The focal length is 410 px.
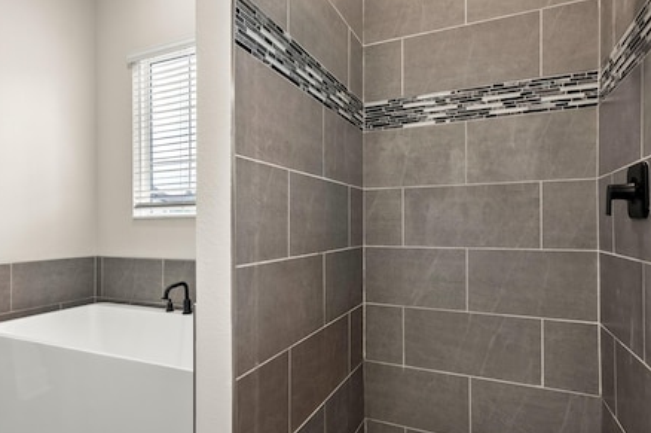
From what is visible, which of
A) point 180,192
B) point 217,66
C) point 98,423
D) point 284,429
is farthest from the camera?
point 180,192

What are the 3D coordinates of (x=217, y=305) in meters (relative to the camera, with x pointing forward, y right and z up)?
(1.08, -0.29, -0.24)

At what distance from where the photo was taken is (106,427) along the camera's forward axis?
1690 millimetres

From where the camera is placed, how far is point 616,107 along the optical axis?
1.45 metres

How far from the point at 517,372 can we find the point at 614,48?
4.27ft

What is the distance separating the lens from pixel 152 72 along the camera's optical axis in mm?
2806

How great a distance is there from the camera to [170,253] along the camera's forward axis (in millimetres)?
2704

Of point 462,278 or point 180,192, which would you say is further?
point 180,192

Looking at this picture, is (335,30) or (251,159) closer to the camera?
(251,159)

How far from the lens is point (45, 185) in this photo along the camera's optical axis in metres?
2.67

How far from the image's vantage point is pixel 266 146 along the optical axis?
1.22m

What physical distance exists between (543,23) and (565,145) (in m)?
0.52

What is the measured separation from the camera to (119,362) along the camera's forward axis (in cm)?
165

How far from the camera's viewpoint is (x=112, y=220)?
292 cm

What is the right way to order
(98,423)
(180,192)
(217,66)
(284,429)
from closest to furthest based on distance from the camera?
1. (217,66)
2. (284,429)
3. (98,423)
4. (180,192)

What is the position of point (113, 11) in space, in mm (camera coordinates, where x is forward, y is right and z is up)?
(2928, -1540, 1486)

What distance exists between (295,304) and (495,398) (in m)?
1.06

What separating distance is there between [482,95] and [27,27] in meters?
2.78

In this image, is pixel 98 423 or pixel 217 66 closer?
pixel 217 66

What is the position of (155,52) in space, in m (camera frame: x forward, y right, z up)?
(2.75, -1.16, 1.11)

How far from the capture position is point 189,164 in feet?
8.77

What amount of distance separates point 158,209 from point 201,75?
1.84 m

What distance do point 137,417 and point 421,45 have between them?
2.01 m
